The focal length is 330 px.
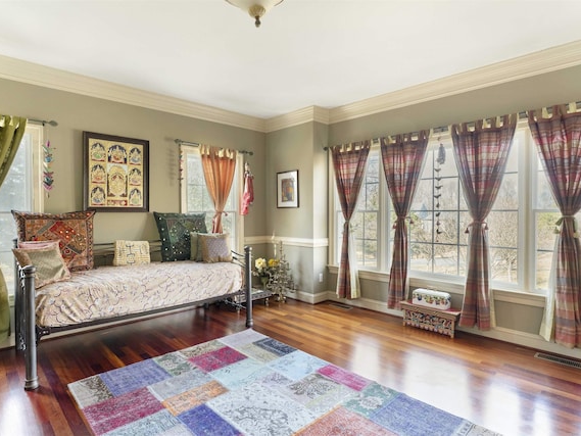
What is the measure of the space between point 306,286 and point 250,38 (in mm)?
3231

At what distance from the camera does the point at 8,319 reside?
3028mm

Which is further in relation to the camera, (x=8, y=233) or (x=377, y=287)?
(x=377, y=287)

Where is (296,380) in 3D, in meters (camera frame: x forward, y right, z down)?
(2.55, 0.05, 1.25)

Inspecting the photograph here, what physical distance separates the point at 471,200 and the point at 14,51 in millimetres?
4541

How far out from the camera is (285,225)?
16.5ft

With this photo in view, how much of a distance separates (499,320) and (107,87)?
4.82 meters

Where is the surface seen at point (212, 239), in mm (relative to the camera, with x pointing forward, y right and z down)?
(4016, -944, 261)

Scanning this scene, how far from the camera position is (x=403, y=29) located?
2601 mm

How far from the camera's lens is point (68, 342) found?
3265 mm

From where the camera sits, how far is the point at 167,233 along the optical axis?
4.02m

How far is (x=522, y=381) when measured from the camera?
2.53m

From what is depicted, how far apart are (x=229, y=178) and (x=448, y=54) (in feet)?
9.80

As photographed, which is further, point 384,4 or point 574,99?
point 574,99

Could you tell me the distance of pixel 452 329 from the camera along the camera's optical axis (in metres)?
3.41

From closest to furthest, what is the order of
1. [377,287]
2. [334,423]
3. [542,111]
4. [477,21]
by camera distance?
[334,423] < [477,21] < [542,111] < [377,287]

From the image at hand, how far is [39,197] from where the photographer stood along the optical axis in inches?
129

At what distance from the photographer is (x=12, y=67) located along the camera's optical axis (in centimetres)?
312

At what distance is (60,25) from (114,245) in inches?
84.7

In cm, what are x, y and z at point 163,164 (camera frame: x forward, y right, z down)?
(417, -160, -67)

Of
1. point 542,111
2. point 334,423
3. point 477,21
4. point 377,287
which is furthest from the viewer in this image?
point 377,287

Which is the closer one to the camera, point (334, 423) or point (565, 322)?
point (334, 423)

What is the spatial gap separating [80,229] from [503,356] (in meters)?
4.22
